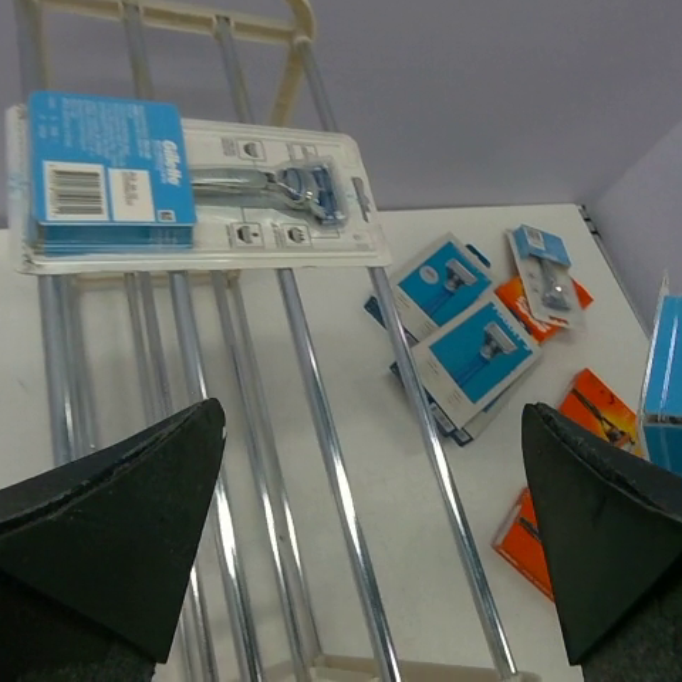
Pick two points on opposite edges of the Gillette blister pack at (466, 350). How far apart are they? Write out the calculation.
True size ≈ 10.9 cm
Edge pixels: (446, 324), (500, 392)
Apparent size = sqrt((500 - 446)^2 + (392 - 324)^2) = 87 px
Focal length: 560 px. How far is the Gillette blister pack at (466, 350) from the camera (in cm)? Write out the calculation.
Distance = focal length * true size / apparent size = 560 * 10.9 / 87 = 70.2 cm
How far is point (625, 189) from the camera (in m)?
1.029
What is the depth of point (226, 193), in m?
0.311
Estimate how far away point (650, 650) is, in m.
0.077
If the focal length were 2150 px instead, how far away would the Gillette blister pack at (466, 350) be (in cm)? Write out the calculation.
Distance = focal length * true size / apparent size = 2150 * 10.9 / 87 = 269.4 cm
